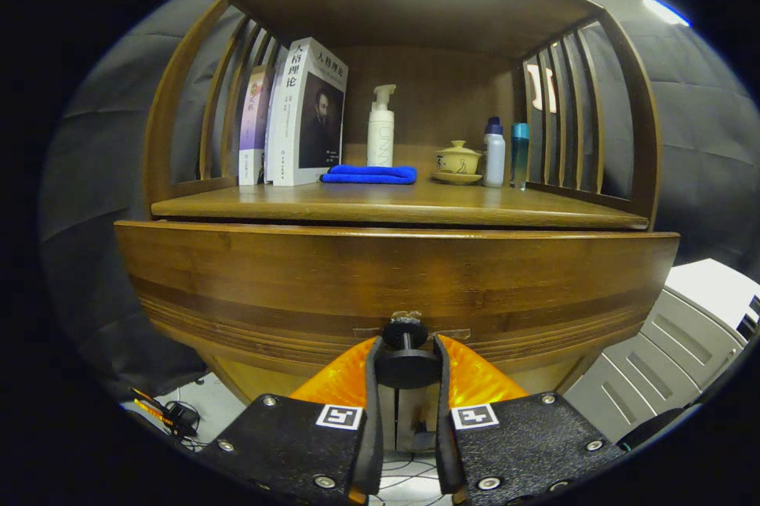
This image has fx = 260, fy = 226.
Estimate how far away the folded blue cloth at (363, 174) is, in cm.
39.0
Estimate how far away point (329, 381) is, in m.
0.090
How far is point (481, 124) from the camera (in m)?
0.490
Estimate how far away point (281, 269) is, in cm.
14.8
